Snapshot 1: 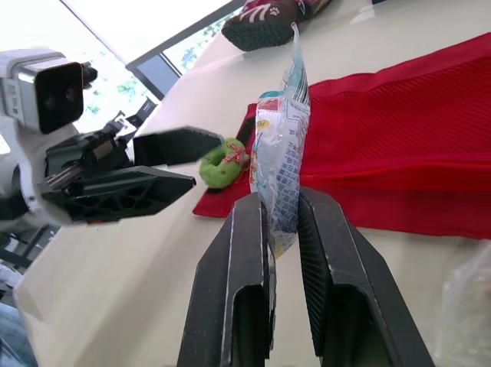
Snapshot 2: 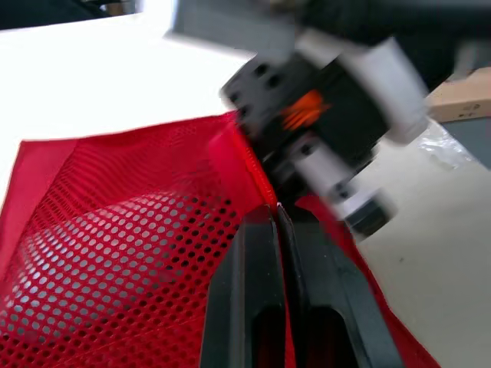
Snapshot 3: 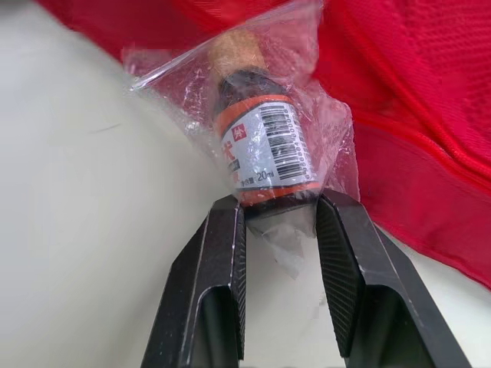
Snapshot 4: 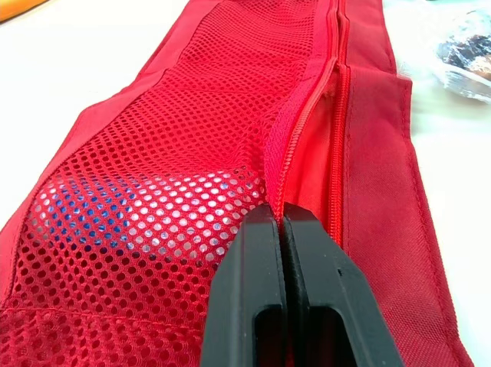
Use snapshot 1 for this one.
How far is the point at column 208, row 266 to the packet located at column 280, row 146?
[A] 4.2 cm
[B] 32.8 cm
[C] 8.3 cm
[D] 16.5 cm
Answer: [A] 4.2 cm
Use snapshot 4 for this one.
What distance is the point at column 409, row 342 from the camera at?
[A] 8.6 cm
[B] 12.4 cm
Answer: [A] 8.6 cm
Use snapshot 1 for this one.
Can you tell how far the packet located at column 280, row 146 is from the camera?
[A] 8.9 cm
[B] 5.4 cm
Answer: [A] 8.9 cm
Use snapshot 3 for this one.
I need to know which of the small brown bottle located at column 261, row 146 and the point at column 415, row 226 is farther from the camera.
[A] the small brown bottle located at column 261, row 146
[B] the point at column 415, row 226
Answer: [B] the point at column 415, row 226
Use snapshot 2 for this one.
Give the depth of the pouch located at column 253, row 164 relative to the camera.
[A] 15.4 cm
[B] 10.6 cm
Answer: [B] 10.6 cm
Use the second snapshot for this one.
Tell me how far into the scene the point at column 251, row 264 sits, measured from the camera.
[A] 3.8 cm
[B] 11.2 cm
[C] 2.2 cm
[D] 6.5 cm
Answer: [D] 6.5 cm
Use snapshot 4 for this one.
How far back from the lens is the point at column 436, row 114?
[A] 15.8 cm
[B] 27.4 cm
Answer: [A] 15.8 cm
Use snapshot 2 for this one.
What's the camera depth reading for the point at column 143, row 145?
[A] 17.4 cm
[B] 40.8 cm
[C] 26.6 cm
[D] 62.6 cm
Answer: [A] 17.4 cm
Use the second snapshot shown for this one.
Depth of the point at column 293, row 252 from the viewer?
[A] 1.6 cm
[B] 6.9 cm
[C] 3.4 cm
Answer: [B] 6.9 cm
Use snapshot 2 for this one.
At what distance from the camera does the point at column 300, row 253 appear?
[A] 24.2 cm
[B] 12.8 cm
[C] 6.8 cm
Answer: [C] 6.8 cm
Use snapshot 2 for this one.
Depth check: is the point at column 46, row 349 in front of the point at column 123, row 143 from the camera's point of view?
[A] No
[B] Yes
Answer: [B] Yes
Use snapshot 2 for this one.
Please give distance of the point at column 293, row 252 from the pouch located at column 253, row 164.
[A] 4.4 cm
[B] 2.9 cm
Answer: [A] 4.4 cm
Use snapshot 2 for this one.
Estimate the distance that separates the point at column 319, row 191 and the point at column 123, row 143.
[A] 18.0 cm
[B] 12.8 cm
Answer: [B] 12.8 cm
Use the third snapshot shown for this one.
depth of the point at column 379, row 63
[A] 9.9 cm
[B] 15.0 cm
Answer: [A] 9.9 cm
